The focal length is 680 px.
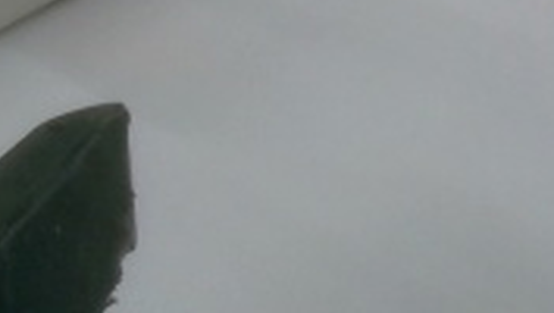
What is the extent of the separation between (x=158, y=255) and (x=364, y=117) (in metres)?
0.111

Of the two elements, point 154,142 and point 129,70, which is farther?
point 129,70

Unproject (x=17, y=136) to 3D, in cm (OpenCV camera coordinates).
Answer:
(-12.1, -1.0, 32.8)

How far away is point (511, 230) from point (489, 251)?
0.55 inches

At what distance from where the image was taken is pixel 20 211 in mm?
71

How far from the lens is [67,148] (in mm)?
84

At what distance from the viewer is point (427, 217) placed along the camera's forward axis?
0.270 meters

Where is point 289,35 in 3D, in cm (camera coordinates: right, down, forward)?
(0.7, -6.5, 36.3)

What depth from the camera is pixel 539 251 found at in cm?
25.3

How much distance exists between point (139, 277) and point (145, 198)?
39 mm

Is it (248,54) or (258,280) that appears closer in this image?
(258,280)

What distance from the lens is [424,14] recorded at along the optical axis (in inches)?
14.40

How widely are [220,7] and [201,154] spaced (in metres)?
0.115

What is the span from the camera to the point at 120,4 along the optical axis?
1.306 ft

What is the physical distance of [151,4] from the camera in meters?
0.395

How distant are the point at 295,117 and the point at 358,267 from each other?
0.289ft

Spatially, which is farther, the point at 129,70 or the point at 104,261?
the point at 129,70

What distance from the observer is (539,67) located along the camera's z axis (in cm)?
32.6

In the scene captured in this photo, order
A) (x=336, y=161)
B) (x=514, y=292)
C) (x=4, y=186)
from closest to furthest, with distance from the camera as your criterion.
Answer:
(x=4, y=186), (x=514, y=292), (x=336, y=161)

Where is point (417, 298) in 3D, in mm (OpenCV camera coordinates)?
(51, 50, 245)

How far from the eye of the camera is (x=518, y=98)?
0.311 metres

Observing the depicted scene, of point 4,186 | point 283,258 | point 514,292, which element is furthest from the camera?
point 283,258
